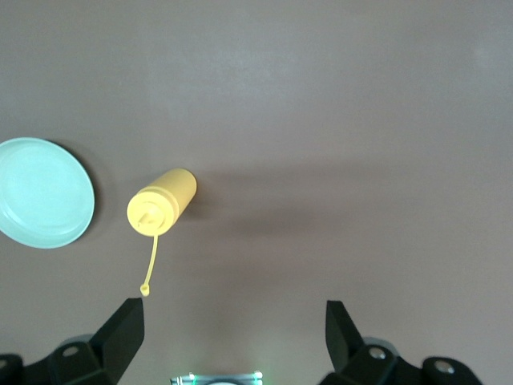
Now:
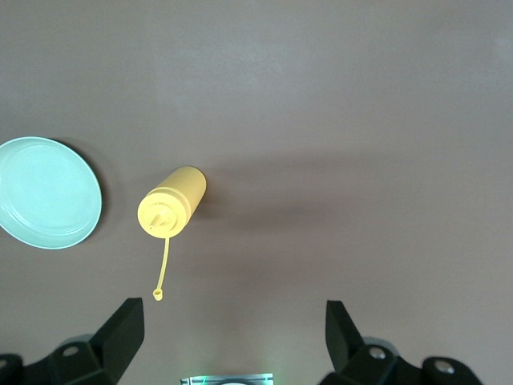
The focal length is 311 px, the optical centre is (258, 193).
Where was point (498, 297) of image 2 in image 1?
[482, 298]
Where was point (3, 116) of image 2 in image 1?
[0, 118]
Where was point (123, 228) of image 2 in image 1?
[116, 228]
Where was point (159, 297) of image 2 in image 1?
[146, 293]
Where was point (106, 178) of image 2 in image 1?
[99, 179]
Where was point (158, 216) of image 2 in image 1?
[146, 214]
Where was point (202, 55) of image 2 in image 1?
[193, 61]
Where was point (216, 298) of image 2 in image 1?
[205, 298]
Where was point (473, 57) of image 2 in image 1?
[453, 65]
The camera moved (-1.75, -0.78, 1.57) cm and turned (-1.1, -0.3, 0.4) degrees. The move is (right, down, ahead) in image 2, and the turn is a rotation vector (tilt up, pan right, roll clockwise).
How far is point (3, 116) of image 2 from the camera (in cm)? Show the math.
Match in image 1: (0, 118)
Lens distortion: small
With the camera's turn undone = (0, 118) rotated by (1.1, 0.3, -0.4) degrees = (1, 114)
Parallax in x = 1 - 3 = -2 px, too small to triangulate
Estimated depth ≈ 51.3 cm
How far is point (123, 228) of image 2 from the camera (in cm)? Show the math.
Match in image 1: (116, 228)
Lens distortion: small
With the camera's turn undone = (116, 228) rotated by (1.1, 0.3, -0.4) degrees = (118, 223)
Parallax in x = 118 - 123 = -5 px, too small to triangulate
Estimated depth ≈ 56.9 cm
